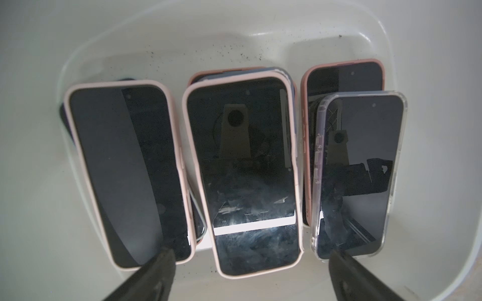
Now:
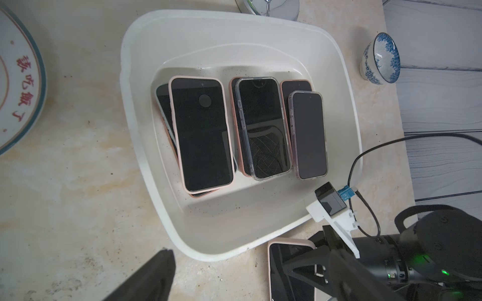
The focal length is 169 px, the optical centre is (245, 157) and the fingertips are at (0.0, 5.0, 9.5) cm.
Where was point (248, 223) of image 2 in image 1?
out of view
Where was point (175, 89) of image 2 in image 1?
[79, 111]
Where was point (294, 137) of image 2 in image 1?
[318, 188]
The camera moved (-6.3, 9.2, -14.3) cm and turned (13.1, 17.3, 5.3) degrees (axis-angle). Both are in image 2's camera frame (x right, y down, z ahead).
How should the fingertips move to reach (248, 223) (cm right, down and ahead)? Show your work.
In image 1: out of view, so can't triangulate
Estimated depth ≈ 25.5 cm
Right of the camera ≈ 0.5 cm
Down from the camera ≈ 9.4 cm
From the fingertips = (right, down, depth) - fingertips = (0.5, 9.4, 25.5) - (0.0, 5.0, 9.5) = (0.5, 4.4, 16.0) cm
Between the fingers? no
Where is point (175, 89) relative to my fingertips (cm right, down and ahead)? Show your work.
In image 1: (79, 111)
Lens distortion: small
Without the rotation = (79, 111) rotated by (-13.1, -17.3, -5.3) degrees = (-63, 164)
Parallax in x = -63 - 175 = -238 px
Pixels from centre = -63 - 245 = -308 px
Depth = (focal length · move right - pixels from centre · move ahead) / parallax = (169 · (-6.3) - (-308) · (-14.3)) / (-238) = (-1064.7 - 4404.4) / (-238) = -5469.1 / (-238) = 23.0 cm
Right of the camera ≈ -9.6 cm
Down from the camera ≈ -8.6 cm
From the fingertips = (right, down, depth) - fingertips = (-9.6, -8.6, 23.0) - (0.0, 5.0, 9.5) = (-9.6, -13.6, 13.5) cm
Between the fingers? no
